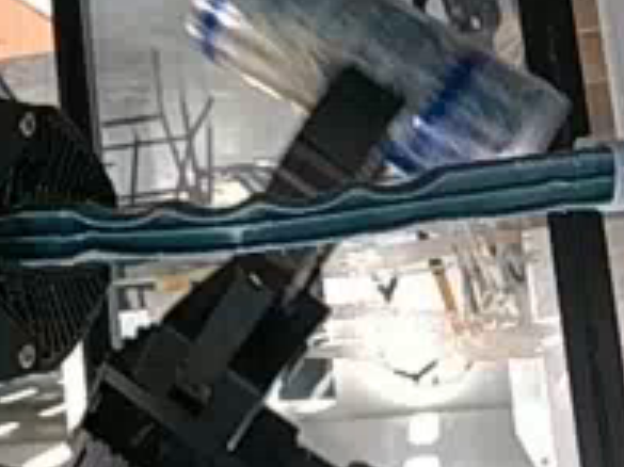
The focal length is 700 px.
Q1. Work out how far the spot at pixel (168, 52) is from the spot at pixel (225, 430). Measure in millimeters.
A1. 527 millimetres

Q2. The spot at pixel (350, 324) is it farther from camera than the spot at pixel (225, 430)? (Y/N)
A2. Y

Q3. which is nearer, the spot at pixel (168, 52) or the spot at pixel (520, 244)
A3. the spot at pixel (520, 244)

